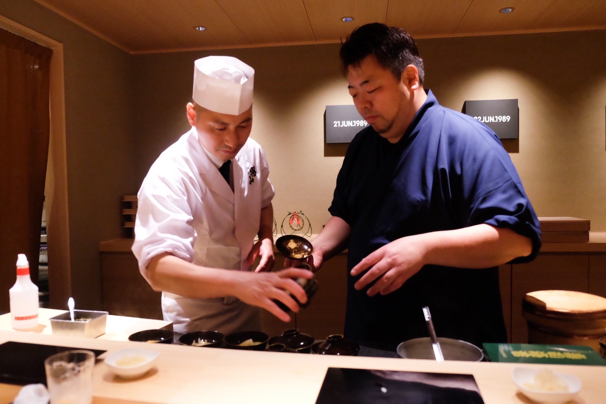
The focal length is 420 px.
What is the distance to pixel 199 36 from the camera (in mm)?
3594

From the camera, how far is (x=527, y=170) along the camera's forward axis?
3609mm

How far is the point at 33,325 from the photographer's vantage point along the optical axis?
158 centimetres

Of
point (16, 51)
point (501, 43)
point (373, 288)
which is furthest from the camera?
point (501, 43)

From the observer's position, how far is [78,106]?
129 inches

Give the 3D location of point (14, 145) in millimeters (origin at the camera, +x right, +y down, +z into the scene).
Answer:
(-1884, -370, 2770)

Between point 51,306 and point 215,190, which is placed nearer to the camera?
point 215,190

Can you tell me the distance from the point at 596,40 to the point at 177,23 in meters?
3.37

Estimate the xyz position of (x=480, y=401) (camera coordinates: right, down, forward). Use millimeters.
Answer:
(349, 394, 836)

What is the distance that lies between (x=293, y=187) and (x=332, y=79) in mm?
1017

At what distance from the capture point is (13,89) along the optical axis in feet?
9.04

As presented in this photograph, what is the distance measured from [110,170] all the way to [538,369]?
3.59 meters

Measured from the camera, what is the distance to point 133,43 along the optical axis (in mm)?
3775

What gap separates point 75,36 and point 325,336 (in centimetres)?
300

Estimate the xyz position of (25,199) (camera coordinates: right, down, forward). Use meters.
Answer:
(-1.86, -0.01, 2.85)

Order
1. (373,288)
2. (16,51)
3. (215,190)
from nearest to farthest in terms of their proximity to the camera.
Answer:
(373,288)
(215,190)
(16,51)

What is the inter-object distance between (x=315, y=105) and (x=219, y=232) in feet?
7.59

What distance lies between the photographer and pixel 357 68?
4.99 feet

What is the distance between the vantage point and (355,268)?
1.24 meters

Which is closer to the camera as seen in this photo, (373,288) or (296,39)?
(373,288)

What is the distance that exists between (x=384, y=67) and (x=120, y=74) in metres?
3.12

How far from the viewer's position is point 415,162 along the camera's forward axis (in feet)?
5.06
